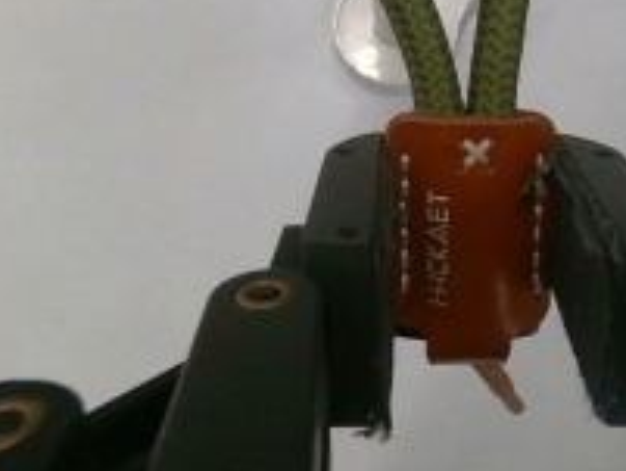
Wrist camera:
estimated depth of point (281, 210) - 32.3 centimeters
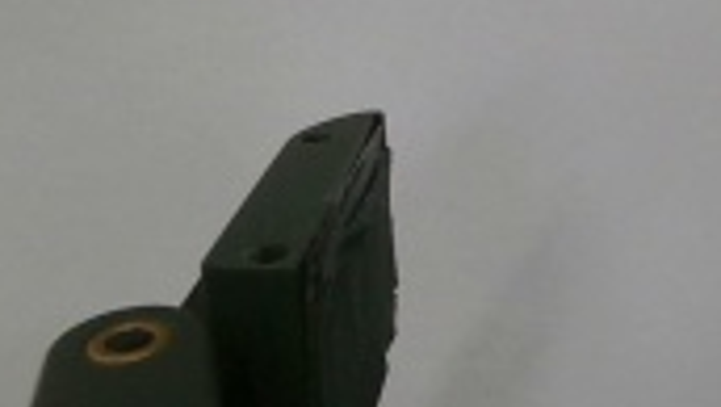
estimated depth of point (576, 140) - 17.6 centimeters
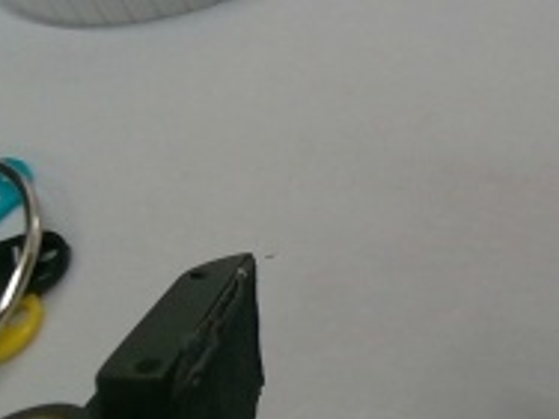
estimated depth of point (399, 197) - 16.5 centimeters
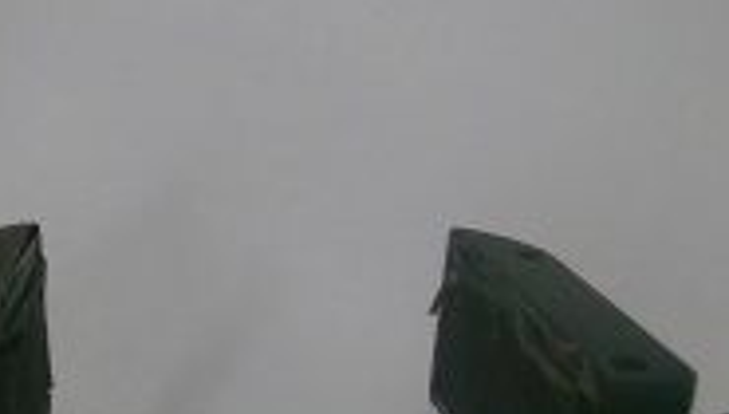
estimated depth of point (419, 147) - 19.8 centimeters
